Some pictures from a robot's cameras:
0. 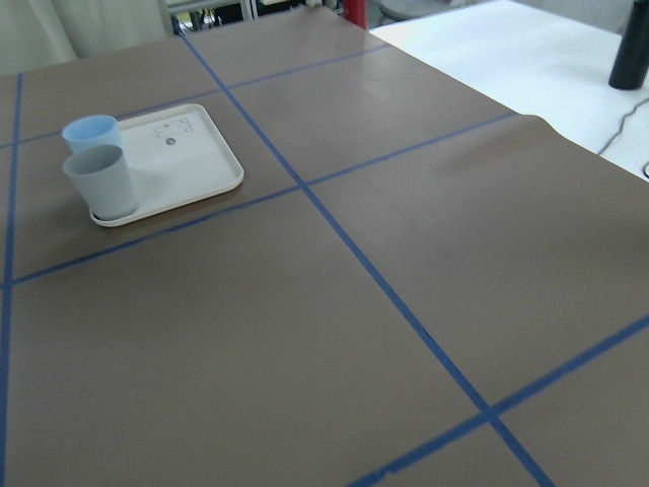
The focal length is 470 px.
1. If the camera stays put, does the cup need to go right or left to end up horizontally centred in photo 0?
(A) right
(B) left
A
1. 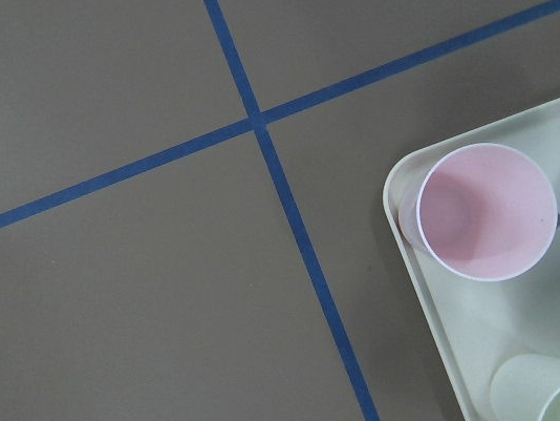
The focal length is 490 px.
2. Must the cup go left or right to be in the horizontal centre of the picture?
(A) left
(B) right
A
